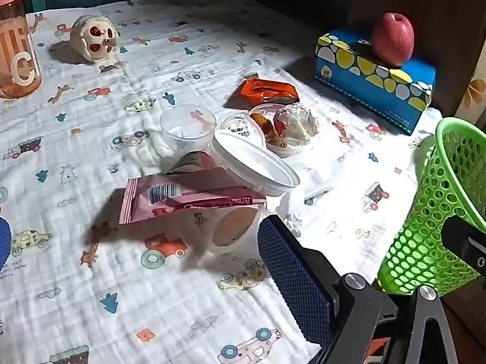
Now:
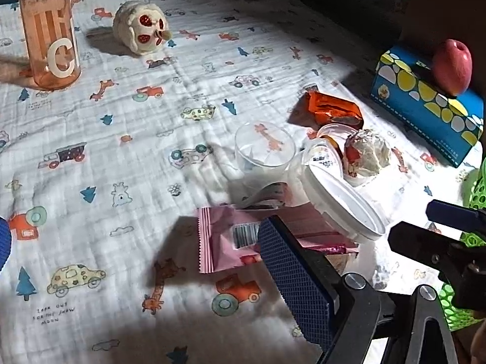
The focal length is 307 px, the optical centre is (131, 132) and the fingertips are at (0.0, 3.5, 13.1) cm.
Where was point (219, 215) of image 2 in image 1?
[143, 182]
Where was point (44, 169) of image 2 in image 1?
[8, 159]
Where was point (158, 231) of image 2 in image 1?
[97, 200]
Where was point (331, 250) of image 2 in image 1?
[236, 201]
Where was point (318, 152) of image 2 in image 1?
[235, 124]
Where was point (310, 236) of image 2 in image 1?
[217, 190]
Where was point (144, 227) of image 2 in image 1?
[86, 198]
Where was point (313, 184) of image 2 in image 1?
[215, 146]
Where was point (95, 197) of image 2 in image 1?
[47, 178]
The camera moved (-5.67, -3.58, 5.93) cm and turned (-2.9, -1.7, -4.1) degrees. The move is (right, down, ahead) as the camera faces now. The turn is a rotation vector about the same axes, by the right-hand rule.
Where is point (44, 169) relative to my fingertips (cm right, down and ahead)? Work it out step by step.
Match in image 1: (8, 159)
Lens distortion: small
Corrected for the turn = (8, 159) rotated by (2.9, 1.7, 4.1) degrees = (18, 135)
Shift in y = 135 - 169 = -34 px
Pixels from centre = 135 - 132 = 3 px
Depth = (focal length * move down - pixels from centre * move ahead) / shift = (307 * (-3.58) - 3 * 5.93) / (-34) = (-1099.06 - 17.79) / (-34) = -1116.85 / (-34) = 32.8 cm
Right of the camera ~ -9.7 cm
Down from the camera ~ 4.0 cm
Offset = (right, down, depth) - fingertips = (-9.7, 4.0, 32.8) - (0.0, 3.5, 13.1) = (-9.7, 0.5, 19.7) cm
Is that point where the fingertips would close? no
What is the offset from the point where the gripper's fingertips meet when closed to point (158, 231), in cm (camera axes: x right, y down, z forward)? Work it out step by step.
Match in image 1: (97, 200)
Lens distortion: small
Corrected for the turn = (97, 200) rotated by (2.9, 1.7, 4.1) degrees = (102, 181)
Shift in x = 102 - 158 = -56 px
Pixels from centre = 102 - 131 = -29 px
Depth = (focal length * move right - pixels from centre * move ahead) / shift = (307 * (-5.67) - (-29) * 5.93) / (-56) = (-1740.69 - (-171.97)) / (-56) = -1568.72 / (-56) = 28.0 cm
Right of the camera ~ 2.6 cm
Down from the camera ~ 9.3 cm
Offset = (right, down, depth) - fingertips = (2.6, 9.3, 28.0) - (0.0, 3.5, 13.1) = (2.6, 5.8, 14.9) cm
Is that point where the fingertips would close? no
